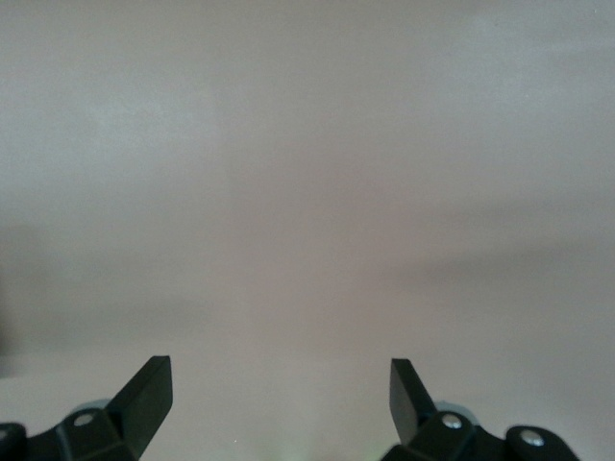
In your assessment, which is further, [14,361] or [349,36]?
[14,361]

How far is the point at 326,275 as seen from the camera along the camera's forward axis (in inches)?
22.49

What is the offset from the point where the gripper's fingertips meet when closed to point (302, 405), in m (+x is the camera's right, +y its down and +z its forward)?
(-0.002, 0.233, 0.460)

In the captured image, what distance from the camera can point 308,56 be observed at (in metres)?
0.50

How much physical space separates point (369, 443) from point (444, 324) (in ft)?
0.82

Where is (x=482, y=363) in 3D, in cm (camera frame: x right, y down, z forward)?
(27.9, 21.2, 59.6)

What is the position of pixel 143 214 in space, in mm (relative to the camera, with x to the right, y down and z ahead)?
(-251, -26, 559)

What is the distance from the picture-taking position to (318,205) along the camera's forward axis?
547 millimetres

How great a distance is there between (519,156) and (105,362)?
2.377 ft

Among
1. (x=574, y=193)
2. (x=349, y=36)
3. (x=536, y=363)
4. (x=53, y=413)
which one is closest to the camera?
(x=349, y=36)

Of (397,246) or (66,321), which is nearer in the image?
(397,246)

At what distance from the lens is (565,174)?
526mm

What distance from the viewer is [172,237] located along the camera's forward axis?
1.856ft

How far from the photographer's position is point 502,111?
0.51 metres

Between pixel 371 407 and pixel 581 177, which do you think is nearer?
pixel 581 177

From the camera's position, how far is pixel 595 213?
0.54 metres

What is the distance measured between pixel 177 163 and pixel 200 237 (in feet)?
0.37

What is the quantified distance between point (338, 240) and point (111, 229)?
1.137 ft

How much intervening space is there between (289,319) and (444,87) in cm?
40.8

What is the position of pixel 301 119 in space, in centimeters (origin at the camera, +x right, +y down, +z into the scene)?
(-1.2, -15.8, 52.2)

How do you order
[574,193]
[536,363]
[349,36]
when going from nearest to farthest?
[349,36] → [574,193] → [536,363]

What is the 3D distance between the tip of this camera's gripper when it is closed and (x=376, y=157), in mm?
415

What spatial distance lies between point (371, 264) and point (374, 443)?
12.72 inches

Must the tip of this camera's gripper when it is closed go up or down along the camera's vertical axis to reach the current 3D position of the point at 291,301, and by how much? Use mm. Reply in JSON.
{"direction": "down", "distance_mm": 48}

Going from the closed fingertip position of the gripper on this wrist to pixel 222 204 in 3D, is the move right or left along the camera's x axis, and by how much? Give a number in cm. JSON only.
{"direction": "left", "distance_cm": 11.9}

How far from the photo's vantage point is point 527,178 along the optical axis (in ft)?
1.74

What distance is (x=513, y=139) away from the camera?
0.52 meters
